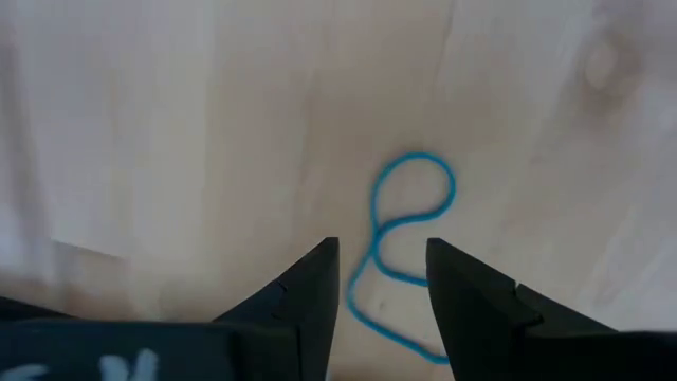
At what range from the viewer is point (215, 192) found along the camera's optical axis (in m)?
0.172

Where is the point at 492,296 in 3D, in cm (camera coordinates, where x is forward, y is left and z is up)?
(6.8, -3.0, -2.0)

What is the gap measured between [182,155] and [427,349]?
0.166m

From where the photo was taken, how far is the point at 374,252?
0.170 m

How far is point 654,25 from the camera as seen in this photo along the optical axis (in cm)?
11.8

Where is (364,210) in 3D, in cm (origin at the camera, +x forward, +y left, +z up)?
(16.3, -1.1, -0.7)

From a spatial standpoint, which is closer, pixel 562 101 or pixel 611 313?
pixel 562 101

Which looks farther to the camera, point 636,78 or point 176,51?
point 176,51

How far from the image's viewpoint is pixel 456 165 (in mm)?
148

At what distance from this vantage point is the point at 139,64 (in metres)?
0.152

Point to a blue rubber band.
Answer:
[376,245]

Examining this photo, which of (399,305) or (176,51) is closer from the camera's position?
(176,51)

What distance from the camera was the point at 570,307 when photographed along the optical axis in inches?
6.51

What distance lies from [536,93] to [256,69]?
0.373 feet

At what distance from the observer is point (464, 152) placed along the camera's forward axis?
145 millimetres

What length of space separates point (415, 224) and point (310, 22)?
98 mm

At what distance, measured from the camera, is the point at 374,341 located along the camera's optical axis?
193mm

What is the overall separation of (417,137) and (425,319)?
3.86 inches
